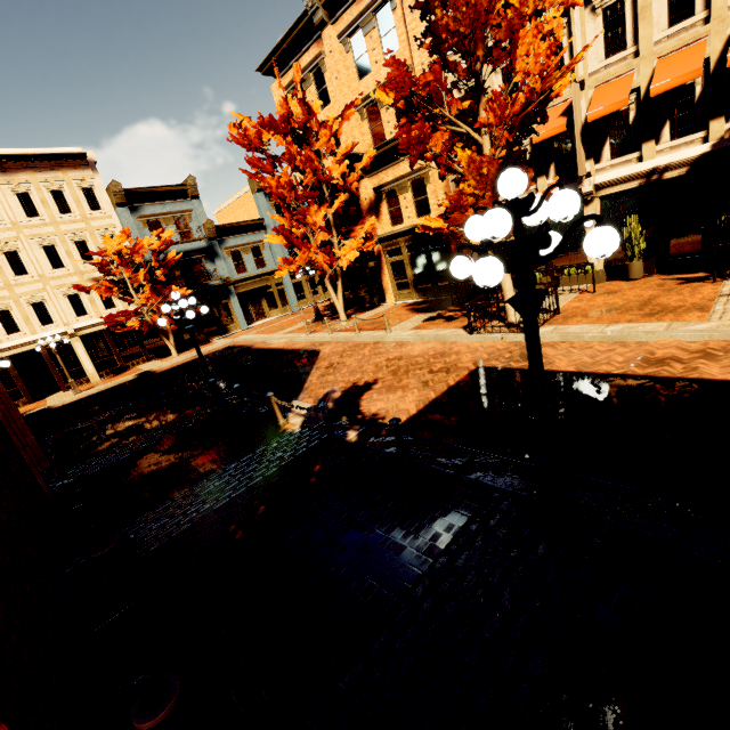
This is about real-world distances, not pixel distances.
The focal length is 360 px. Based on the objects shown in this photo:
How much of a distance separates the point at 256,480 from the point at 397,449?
109 inches

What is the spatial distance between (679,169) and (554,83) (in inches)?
227

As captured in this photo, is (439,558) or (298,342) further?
(298,342)

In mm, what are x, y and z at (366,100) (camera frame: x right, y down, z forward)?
(85, -13067, 18062)

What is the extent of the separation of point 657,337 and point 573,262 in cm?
785

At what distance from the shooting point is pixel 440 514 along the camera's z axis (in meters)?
4.71

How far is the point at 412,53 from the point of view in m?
15.5

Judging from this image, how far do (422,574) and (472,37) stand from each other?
10880 mm

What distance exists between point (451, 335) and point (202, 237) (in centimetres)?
2158

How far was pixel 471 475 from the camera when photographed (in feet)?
17.3

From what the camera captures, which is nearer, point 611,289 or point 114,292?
point 611,289

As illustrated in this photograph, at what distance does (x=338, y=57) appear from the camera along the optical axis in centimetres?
1827

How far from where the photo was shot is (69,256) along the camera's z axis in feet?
73.7

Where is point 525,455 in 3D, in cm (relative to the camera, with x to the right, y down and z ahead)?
(235, 133, 534)

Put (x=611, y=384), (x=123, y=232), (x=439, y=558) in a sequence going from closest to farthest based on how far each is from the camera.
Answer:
(x=439, y=558) → (x=611, y=384) → (x=123, y=232)

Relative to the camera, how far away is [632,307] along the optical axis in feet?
33.9

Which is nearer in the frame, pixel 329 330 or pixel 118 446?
pixel 118 446

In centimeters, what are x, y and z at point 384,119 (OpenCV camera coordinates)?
(98, -1207, 1792)

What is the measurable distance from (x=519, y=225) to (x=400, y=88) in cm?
766

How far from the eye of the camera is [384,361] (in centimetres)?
1203

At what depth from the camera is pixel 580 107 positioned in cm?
1243

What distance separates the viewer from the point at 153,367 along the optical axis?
22641mm

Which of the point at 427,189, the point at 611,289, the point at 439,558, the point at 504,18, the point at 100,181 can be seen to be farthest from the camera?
the point at 100,181
